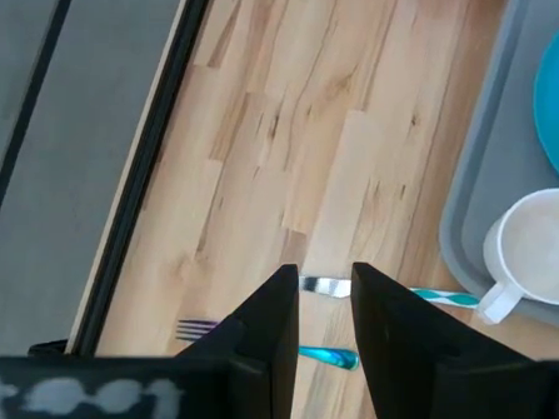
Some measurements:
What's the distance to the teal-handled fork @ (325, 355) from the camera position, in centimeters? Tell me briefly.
It's 41.4cm away.
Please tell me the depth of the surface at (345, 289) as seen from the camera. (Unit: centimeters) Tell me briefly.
The surface at (345, 289) sits about 41.9cm away.
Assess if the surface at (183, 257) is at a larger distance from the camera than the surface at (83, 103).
Nope
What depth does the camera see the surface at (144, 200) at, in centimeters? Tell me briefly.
The surface at (144, 200) sits about 52.0cm away.
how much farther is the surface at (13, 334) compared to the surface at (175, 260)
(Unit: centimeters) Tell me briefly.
Around 116.8cm, I think.
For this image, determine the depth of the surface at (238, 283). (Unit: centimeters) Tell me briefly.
Approximately 46.2cm.
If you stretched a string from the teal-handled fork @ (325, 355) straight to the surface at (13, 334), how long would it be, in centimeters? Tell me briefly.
They're about 171.9cm apart.
